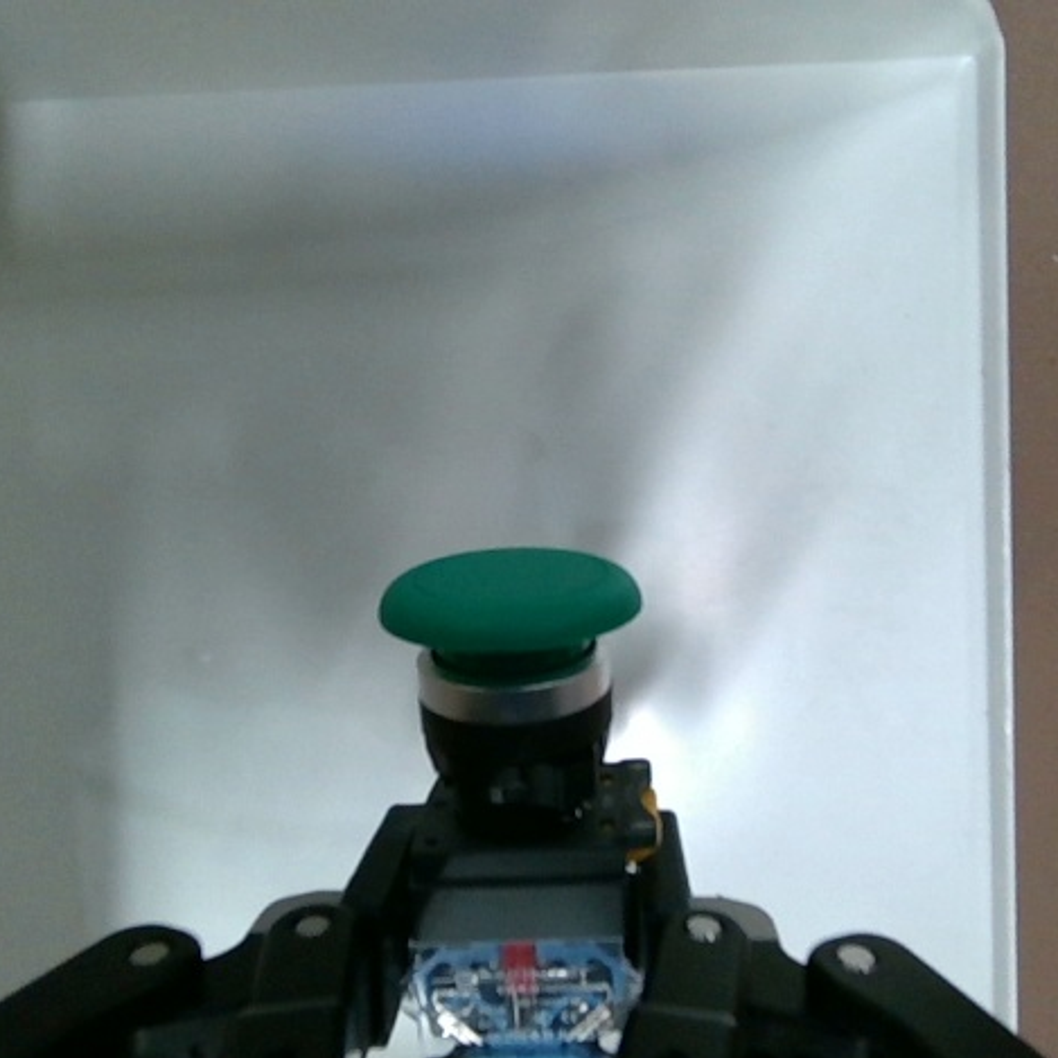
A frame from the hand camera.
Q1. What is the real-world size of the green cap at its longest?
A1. About 38 millimeters

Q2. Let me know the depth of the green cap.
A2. About 128 millimeters

